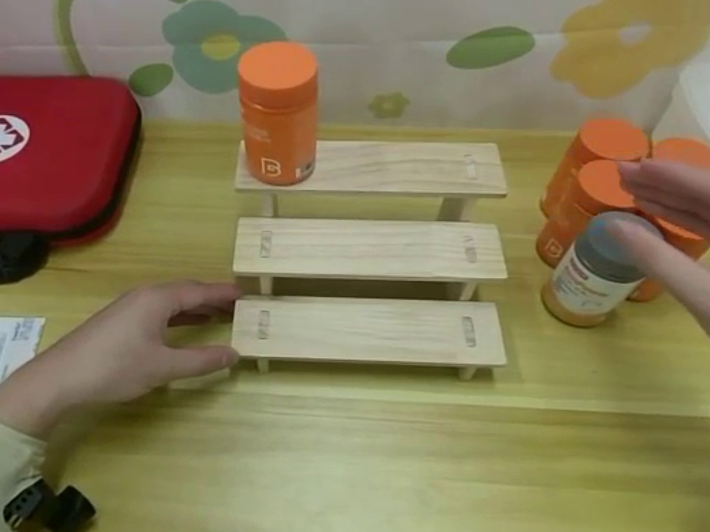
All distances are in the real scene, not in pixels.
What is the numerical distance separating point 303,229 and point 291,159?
0.08 meters

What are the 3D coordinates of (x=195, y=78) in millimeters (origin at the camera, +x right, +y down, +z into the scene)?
(-162, -212, 608)

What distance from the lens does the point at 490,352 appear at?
49.2 centimetres

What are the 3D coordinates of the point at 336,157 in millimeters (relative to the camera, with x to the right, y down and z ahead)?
(-15, -92, 473)

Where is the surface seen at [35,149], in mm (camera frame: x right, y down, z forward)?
(-293, -116, 537)

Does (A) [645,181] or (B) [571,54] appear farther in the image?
(B) [571,54]

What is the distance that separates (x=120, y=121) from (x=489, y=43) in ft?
1.17

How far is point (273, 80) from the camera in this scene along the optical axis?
0.37m

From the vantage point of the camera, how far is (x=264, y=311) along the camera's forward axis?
49.1 cm

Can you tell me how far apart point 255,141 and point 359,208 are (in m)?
0.17

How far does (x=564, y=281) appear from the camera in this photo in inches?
20.40

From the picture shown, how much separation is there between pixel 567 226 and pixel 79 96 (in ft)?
1.54

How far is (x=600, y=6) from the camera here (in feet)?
1.80

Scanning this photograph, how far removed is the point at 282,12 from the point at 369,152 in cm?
18.0

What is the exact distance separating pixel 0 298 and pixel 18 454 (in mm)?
218

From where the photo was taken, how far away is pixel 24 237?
0.51 m

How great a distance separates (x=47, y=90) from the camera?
0.58m

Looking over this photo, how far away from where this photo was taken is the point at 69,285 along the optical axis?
53.3 cm

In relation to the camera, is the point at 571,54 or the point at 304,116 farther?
the point at 571,54

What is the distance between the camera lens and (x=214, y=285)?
47.9cm
